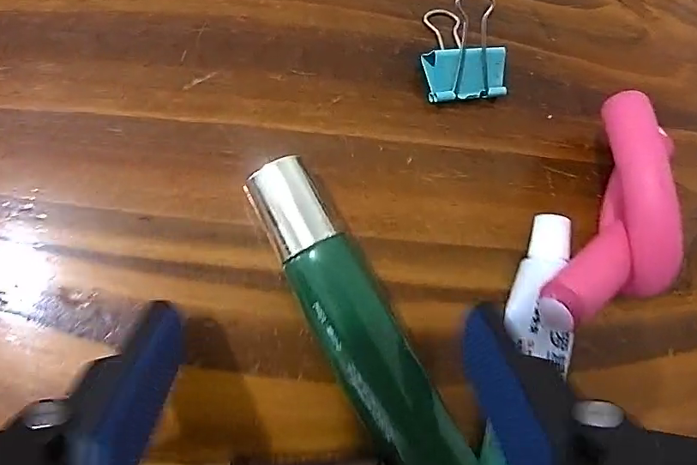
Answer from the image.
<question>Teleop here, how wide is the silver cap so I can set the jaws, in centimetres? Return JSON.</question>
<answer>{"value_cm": 1.5}</answer>
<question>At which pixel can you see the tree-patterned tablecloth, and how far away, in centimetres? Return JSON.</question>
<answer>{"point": null, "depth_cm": null}</answer>
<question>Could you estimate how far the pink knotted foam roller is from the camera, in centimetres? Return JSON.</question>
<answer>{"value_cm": 12.2}</answer>
